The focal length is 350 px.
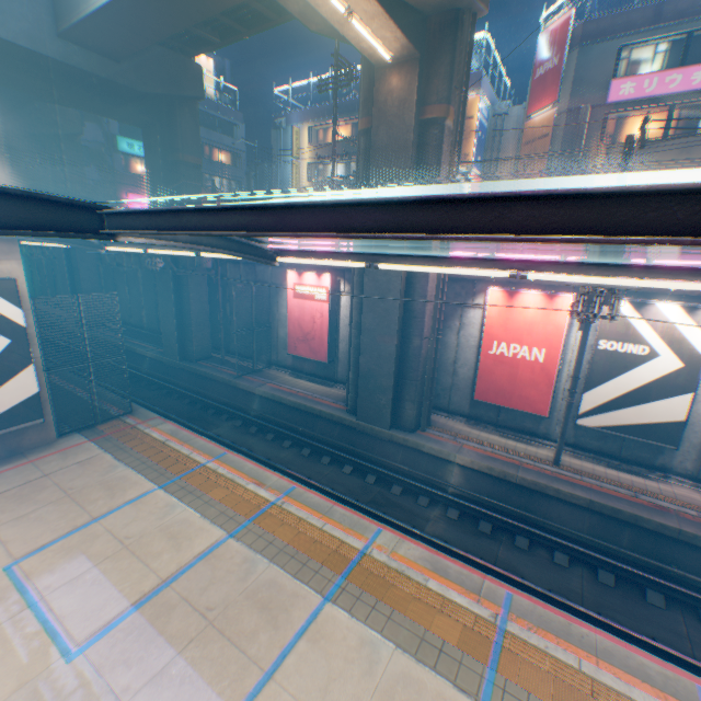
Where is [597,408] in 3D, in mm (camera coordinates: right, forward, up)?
(8186, 11617, -1906)

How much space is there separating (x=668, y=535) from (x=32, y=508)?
16.8m

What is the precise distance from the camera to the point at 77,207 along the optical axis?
424 centimetres

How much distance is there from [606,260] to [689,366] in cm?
435

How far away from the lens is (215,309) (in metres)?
22.4

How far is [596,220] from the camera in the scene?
1.83 m

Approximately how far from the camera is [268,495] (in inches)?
388

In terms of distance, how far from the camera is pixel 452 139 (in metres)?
11.2

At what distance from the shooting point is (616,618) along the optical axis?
26.7ft

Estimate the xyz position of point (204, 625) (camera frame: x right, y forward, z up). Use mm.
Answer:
(-2653, 6359, -4998)

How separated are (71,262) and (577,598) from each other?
115 feet

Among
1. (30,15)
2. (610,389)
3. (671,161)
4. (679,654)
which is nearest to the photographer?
(679,654)

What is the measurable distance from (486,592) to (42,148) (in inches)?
1382

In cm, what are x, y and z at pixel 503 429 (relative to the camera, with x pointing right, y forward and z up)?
(608, 1395, -316)

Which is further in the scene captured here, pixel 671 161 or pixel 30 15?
pixel 671 161

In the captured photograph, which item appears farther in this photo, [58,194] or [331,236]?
[58,194]

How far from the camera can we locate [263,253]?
6.83m

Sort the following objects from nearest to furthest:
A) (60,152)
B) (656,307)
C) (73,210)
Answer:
(73,210)
(656,307)
(60,152)

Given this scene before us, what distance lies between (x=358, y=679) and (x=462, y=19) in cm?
1628

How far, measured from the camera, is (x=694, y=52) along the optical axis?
17.0 meters

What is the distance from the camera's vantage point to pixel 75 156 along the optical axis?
82.4ft

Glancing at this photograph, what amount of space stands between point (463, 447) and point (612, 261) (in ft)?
24.4

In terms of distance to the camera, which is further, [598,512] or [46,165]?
[46,165]
